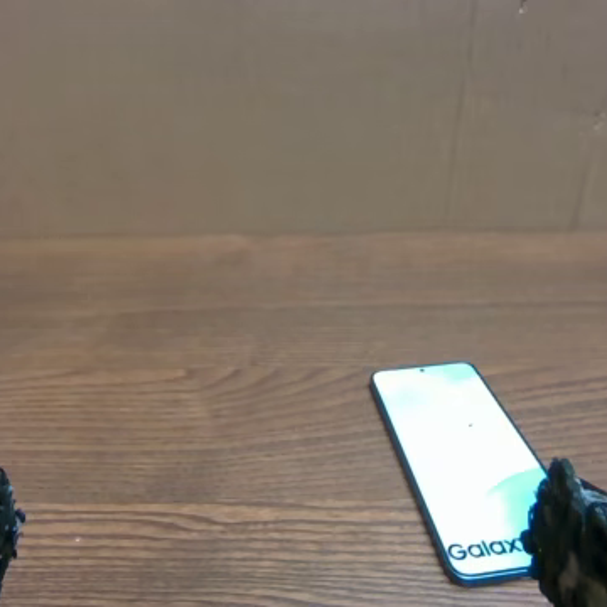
How far apart are the fingertips and the phone in inches? Reply in plain English.
I'd put it at 10 in.
